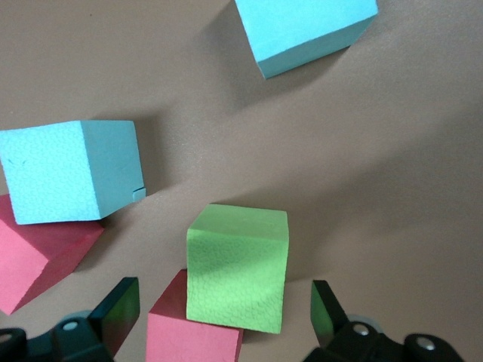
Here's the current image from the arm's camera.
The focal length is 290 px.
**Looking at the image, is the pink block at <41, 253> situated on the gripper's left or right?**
Left.

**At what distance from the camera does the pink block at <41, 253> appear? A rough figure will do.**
About 0.19 m.

